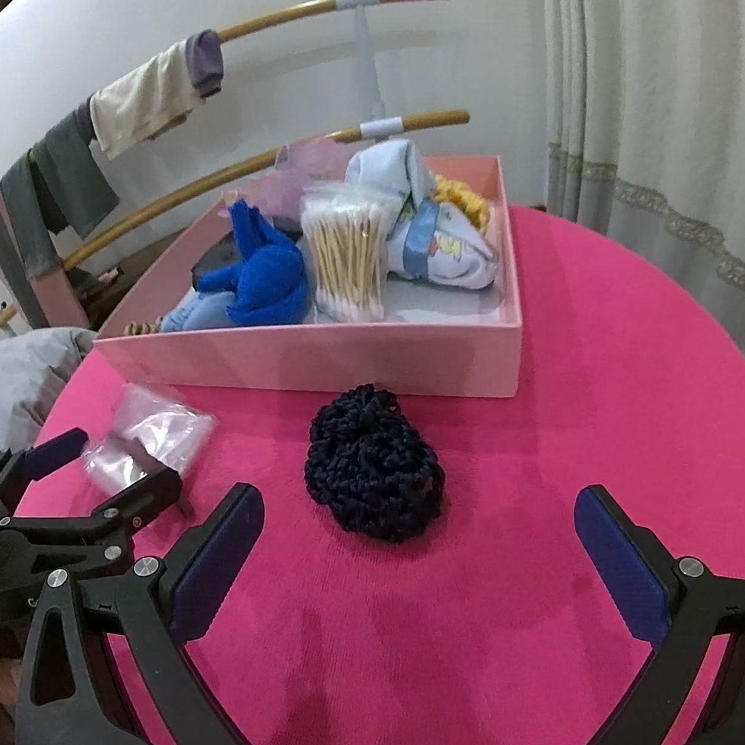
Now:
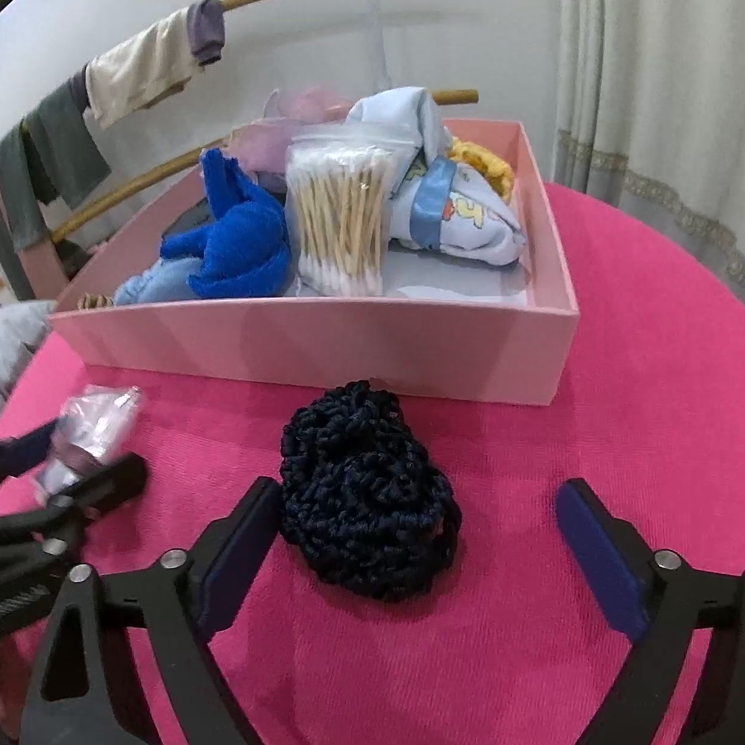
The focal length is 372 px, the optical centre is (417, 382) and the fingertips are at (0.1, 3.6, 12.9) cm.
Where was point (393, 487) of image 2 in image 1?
[394, 455]
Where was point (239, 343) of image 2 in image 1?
[272, 361]
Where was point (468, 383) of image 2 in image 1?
[451, 383]
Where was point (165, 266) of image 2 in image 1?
[203, 299]
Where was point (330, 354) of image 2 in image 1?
[344, 366]
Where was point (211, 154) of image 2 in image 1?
[238, 205]
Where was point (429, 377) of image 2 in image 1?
[421, 380]
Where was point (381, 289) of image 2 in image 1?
[383, 314]
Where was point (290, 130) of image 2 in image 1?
[301, 182]
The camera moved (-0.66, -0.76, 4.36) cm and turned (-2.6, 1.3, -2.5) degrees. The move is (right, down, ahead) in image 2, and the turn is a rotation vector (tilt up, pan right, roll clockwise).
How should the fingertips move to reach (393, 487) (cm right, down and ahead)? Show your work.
In image 1: (394, 455)
Lens distortion: small
With the camera's turn undone = (394, 455) rotated by (2.6, -1.3, 2.5) degrees = (383, 436)
Disparity in y = 436 − 487 = -51 px
Pixels from centre = 436 − 382 = 54 px
Depth = (focal length × move down − pixels from centre × move ahead) / disparity = (372 × (-0.76) − 54 × 4.36) / (-51) = (-282.72 − 235.44) / (-51) = -518.16 / (-51) = 10.2 cm
Right of the camera = (x − centre x) × depth / focal length = (393 − 417) × 10.2 / 372 = -0.7 cm
Down from the camera = (y − centre y) × depth / focal length = (487 − 382) × 10.2 / 372 = 2.9 cm
From the fingertips = (right, down, depth) − fingertips = (-0.7, 2.9, 10.2) − (0.1, 3.6, 12.9) = (-0.8, -0.7, -2.7) cm
Between the fingers? maybe
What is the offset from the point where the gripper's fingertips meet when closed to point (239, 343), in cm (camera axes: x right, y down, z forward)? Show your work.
In image 1: (272, 361)
Lens distortion: too large to triangulate
Depth ≈ 13.2 cm
Right of the camera ≈ -6.9 cm
Down from the camera ≈ -1.5 cm
From the fingertips = (right, down, depth) − fingertips = (-6.9, -1.5, 13.2) − (0.1, 3.6, 12.9) = (-7.0, -5.1, 0.3) cm
Between the fingers? no
